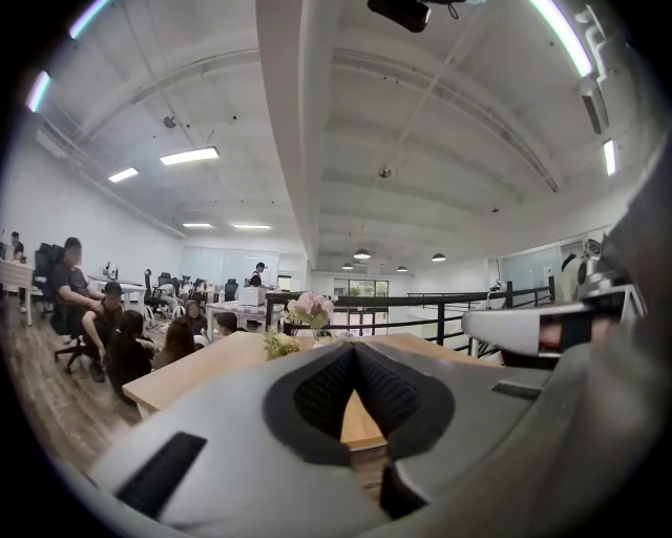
- How far from the camera would you say pixel (373, 161) is (m)? Just the number.
= 2.91
- Pixel (471, 244) — depth (m)? Just the number.
= 5.11
- Based on this photo, what's the distance between pixel (282, 148) and pixel (305, 211) (m)? Just the number.
= 1.21
- Along the viewing direction, how far away is pixel (480, 254) (m)? Just the number.
= 4.80
